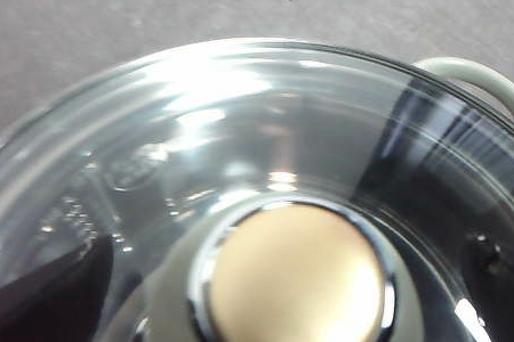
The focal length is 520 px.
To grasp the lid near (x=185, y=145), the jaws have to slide left.
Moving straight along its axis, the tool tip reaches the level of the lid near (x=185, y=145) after 9.3 cm.
